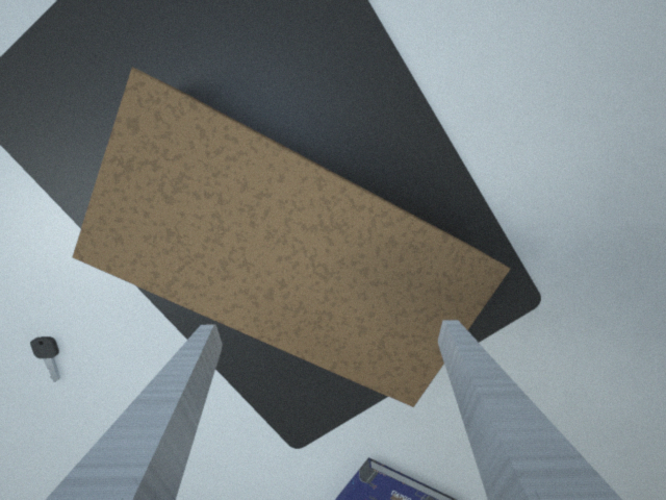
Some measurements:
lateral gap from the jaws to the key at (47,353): Left: 24 centimetres
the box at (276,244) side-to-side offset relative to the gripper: Left: 3 centimetres
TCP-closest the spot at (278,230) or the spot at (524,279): The spot at (278,230)
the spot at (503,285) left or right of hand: Right
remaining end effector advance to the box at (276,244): 7 centimetres
